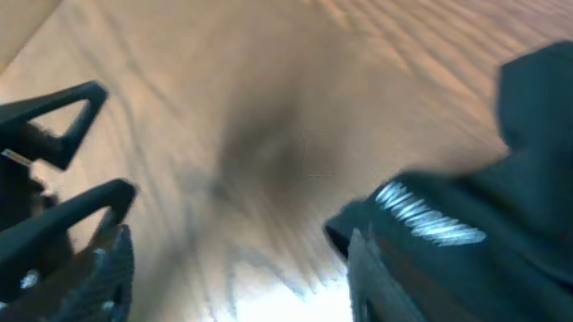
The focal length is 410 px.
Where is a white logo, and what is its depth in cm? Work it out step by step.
Location: (435, 228)
Opposite edges: (419, 237), (434, 211)
Size in pixels = sqrt((434 - 419)**2 + (237 - 211)**2) = 30 px
Actual size ~ 1.9 cm
Depth = focal length * actual size / size in pixels = 410 * 1.9 / 30 = 26.0 cm
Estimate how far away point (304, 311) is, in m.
0.31
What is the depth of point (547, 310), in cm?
21.2
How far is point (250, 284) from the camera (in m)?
0.34
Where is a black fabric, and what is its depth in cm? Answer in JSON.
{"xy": [549, 279], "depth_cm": 21.7}
